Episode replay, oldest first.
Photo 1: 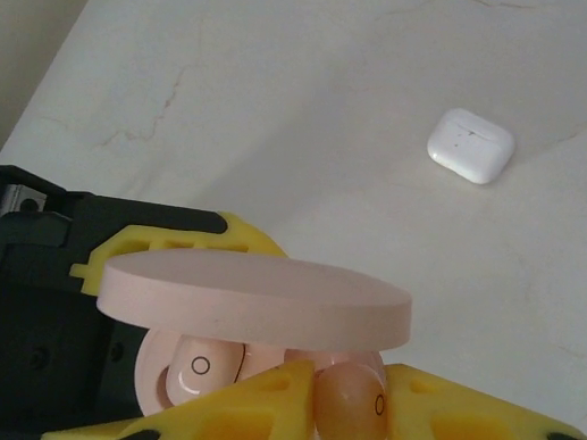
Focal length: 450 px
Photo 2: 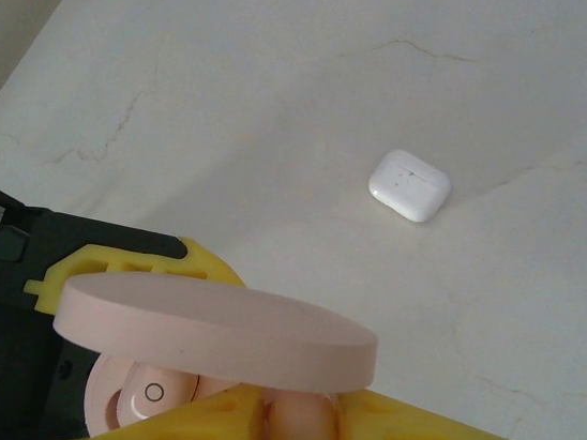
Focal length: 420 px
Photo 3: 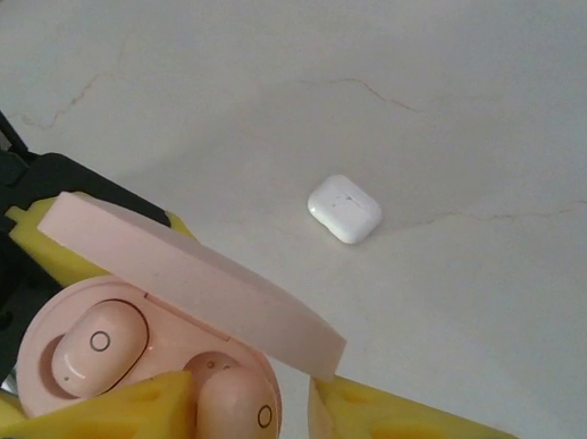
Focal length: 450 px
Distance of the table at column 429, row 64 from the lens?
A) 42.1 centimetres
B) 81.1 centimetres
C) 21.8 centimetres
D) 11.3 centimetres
A) 42.1 centimetres
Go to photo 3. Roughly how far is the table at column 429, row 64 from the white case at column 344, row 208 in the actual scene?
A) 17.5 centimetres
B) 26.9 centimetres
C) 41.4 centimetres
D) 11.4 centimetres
A) 17.5 centimetres
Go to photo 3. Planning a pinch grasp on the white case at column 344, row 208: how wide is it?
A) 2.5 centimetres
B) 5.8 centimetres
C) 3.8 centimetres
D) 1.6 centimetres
B) 5.8 centimetres
